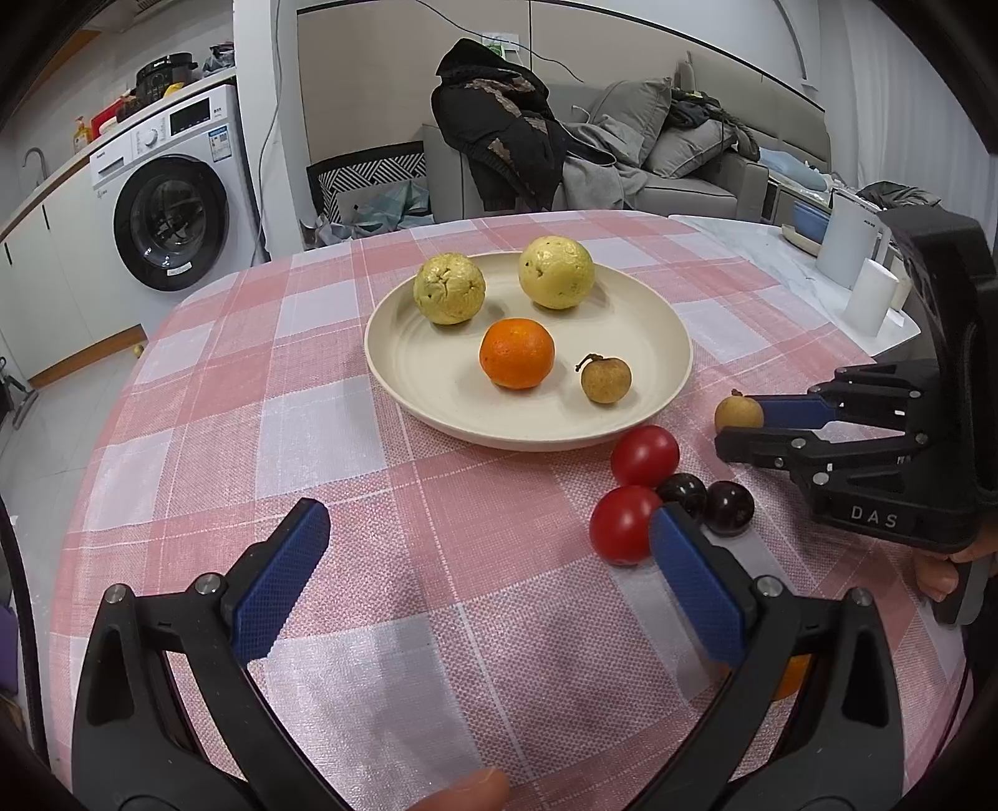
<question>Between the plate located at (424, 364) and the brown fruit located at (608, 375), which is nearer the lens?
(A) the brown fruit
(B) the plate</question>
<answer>A</answer>
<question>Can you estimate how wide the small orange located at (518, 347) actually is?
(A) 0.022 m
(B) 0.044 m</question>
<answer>B</answer>
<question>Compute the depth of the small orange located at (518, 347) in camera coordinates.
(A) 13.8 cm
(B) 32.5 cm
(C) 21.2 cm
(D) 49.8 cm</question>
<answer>C</answer>
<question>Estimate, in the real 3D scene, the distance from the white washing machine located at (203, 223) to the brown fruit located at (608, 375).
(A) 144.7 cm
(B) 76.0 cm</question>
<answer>A</answer>
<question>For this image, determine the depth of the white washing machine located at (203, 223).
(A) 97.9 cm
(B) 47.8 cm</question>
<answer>A</answer>
